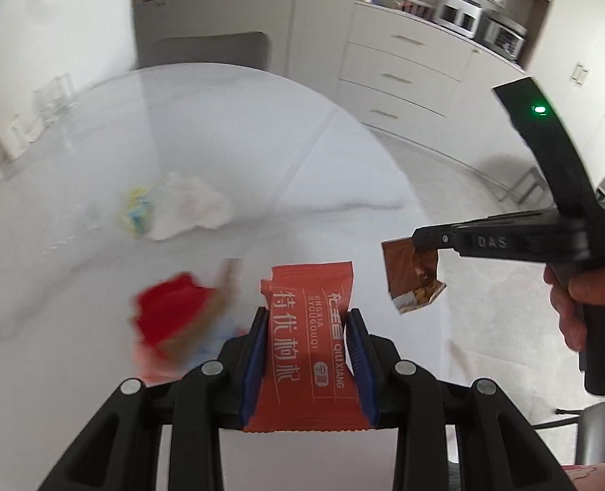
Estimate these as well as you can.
From this vantage point, how far off is the orange wrapper near (303,346)? Report lengths in centimetres.
About 9.7 centimeters.
Ranking the surface at (225,37) and the surface at (256,236) by distance from the camera, which comes out farther?
The surface at (225,37).
How far off is the surface at (429,37) from whoever took this picture? Report lengths in centimetres.
About 118.5 centimeters.
Which is closer to the camera if you compare the surface at (342,25) and the surface at (111,145)?
The surface at (111,145).
